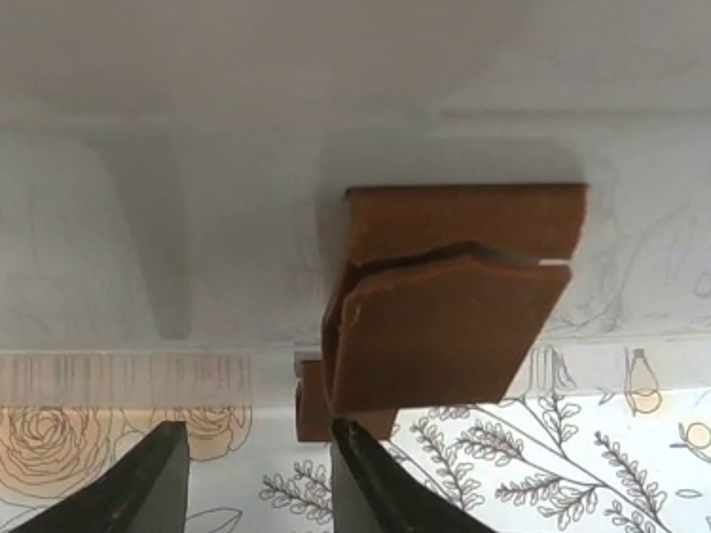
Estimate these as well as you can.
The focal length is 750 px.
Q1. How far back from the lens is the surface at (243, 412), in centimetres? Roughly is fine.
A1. 19 centimetres

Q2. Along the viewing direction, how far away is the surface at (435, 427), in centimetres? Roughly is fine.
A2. 20 centimetres

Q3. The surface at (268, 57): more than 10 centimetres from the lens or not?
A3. no

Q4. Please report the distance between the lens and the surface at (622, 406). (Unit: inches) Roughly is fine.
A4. 8 inches

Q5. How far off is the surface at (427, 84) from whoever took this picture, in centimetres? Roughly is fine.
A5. 7 centimetres

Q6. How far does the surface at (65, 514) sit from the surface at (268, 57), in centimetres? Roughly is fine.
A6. 6 centimetres

